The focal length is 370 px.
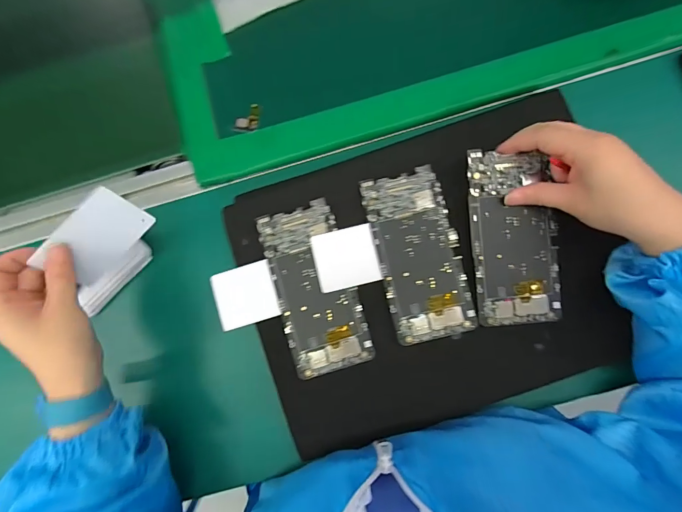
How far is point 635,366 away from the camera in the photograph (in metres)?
0.316

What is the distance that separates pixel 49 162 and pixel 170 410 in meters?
0.339

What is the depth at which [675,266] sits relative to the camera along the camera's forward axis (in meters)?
0.260

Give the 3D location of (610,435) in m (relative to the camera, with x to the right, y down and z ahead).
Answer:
(0.194, 0.129, 0.268)

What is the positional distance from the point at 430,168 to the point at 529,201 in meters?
0.091

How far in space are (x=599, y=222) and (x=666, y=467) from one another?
16.7 cm

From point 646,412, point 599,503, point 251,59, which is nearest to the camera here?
point 599,503

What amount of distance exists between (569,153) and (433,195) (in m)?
0.111

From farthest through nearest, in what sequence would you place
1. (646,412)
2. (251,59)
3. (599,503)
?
(251,59), (646,412), (599,503)

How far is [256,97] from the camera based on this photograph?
415 millimetres

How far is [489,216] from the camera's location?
0.333 m

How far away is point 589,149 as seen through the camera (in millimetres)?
275

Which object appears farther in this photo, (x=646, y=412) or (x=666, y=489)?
(x=646, y=412)

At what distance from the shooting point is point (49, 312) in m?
0.280

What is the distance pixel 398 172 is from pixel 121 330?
341 mm

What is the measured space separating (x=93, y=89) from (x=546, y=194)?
1.946 feet

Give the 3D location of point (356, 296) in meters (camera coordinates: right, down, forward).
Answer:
(0.015, 0.037, 0.346)

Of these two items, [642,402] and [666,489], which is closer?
[666,489]

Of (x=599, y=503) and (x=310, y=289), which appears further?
(x=310, y=289)

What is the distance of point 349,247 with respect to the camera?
13.81 inches

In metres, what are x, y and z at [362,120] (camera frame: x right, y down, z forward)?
(0.022, -0.141, 0.388)

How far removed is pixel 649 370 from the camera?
0.303 meters

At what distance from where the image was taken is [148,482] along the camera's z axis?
1.026 feet
